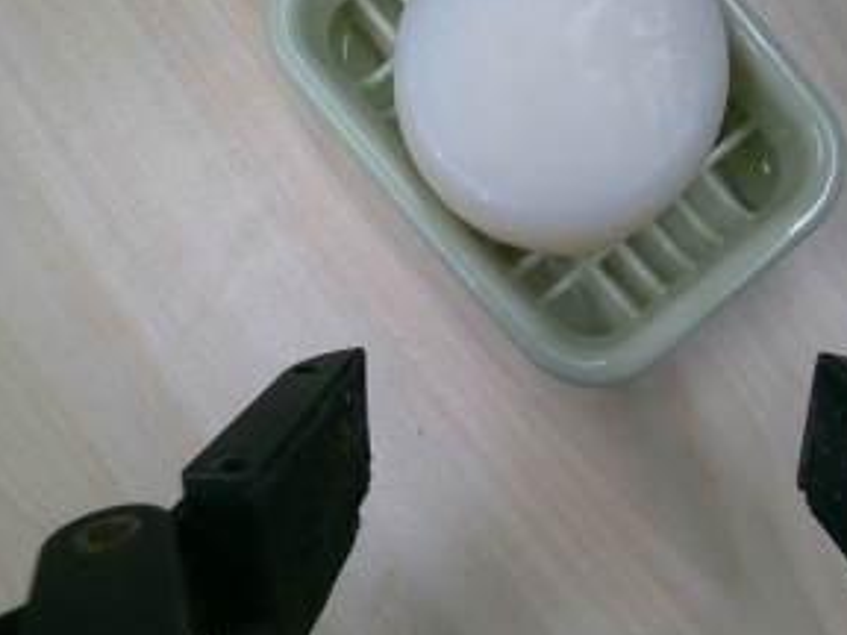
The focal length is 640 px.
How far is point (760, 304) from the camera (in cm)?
17.0
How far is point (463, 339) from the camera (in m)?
0.175
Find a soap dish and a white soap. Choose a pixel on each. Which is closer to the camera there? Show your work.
Soap dish: at (598, 310), depth: about 15.4 cm
White soap: at (560, 83), depth: about 11.7 cm
Depths: 11.7 < 15.4
Closer: white soap
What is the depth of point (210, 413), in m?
0.181
